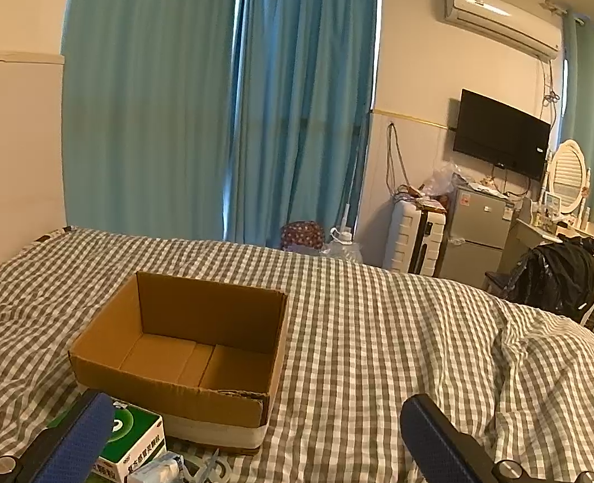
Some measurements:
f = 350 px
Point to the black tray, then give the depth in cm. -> black tray not found
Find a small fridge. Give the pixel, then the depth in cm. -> (477, 237), 188.6 centimetres
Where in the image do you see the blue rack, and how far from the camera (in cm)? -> not in the image
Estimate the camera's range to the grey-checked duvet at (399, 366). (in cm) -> 48.4 centimetres
